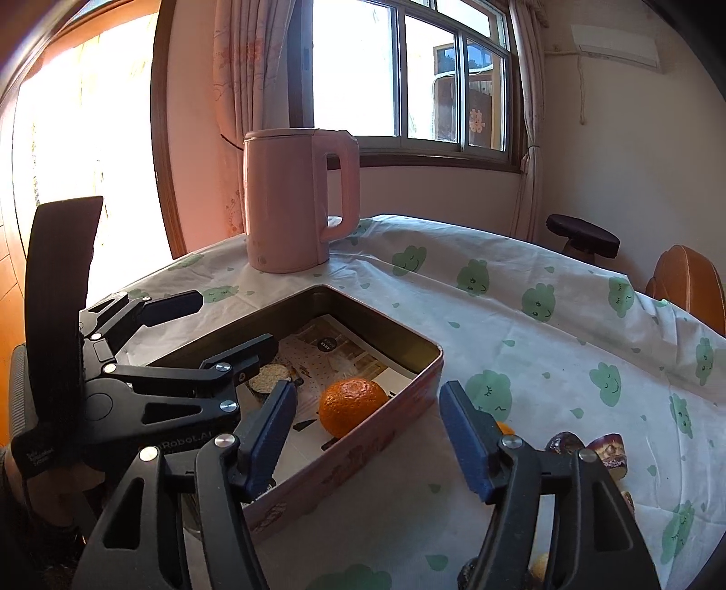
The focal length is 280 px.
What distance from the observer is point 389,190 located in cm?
129.6

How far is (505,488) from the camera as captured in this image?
0.058 m

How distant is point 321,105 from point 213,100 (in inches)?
19.76

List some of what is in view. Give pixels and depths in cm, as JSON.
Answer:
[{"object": "metal tin box", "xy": [408, 349], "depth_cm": 22.4}, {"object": "pink kettle", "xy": [297, 199], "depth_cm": 36.0}, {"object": "large orange", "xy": [352, 405], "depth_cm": 16.6}, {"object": "cloud-print tablecloth", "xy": [522, 317], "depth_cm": 29.6}]

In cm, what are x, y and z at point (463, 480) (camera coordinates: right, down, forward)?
(6.3, 10.8, 14.9)

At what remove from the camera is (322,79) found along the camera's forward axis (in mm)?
913

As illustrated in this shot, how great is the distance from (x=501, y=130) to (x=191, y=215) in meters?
2.156

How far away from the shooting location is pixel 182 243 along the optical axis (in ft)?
2.956

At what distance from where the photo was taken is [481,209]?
173.9 centimetres

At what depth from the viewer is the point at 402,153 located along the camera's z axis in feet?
4.133

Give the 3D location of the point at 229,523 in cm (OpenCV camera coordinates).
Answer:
(-3.1, 4.7, 4.3)

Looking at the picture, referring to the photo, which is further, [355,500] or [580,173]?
[580,173]

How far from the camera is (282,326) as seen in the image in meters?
0.265

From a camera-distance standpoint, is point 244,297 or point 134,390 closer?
point 134,390

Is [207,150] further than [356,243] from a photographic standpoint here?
Yes

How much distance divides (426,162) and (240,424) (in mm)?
1539

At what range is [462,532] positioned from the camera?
0.390 ft

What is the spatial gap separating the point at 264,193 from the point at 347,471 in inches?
14.18
